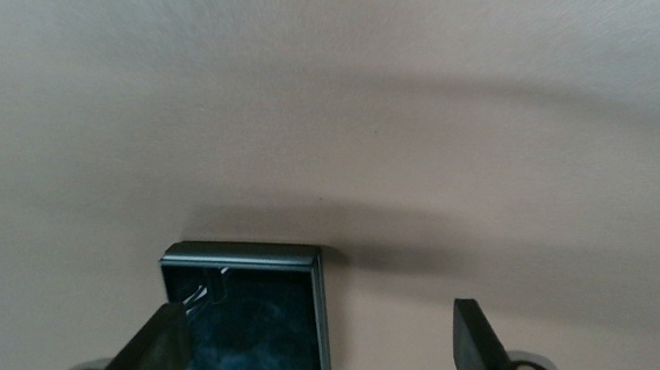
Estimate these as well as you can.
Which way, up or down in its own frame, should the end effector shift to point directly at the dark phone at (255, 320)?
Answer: down
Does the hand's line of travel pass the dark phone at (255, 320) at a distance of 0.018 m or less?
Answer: no
